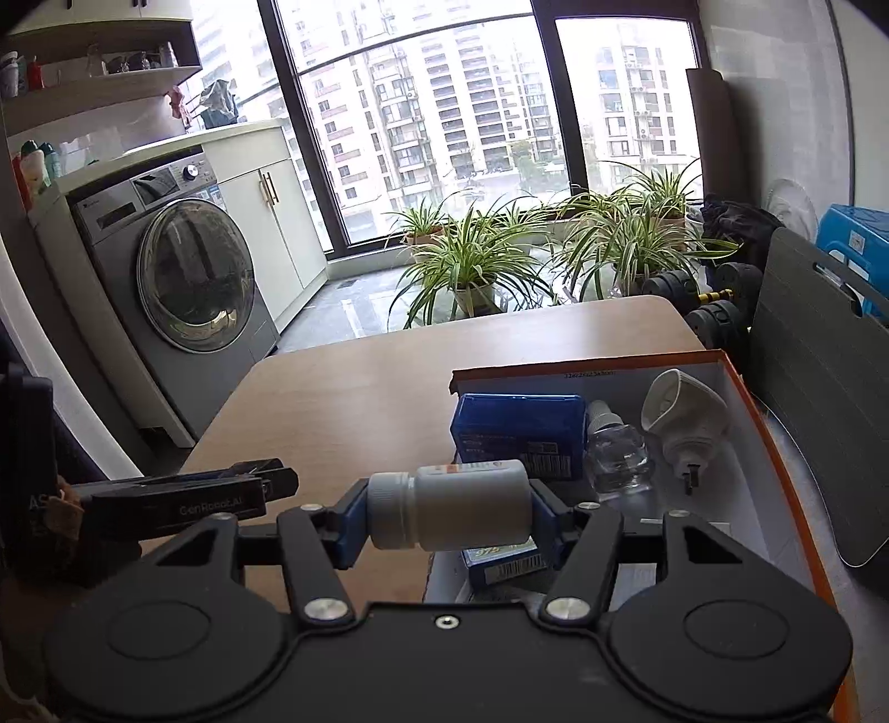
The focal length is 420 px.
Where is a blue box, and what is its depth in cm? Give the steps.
Pixel: (520, 431)
Opposite edges: (452, 436), (584, 438)
Size in the image = √((584 - 452)² + (438 - 436)²) = 132 px
Actual size ≈ 8.5 cm
Distance = focal length · actual size / size in the image = 420 · 8.5 / 132 = 27.0 cm
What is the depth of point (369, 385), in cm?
43.6
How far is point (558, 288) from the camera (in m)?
1.12
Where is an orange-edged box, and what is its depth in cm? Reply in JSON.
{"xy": [752, 473], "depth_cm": 21.6}
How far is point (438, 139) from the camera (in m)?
1.57
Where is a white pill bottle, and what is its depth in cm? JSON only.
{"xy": [450, 503], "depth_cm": 11.2}
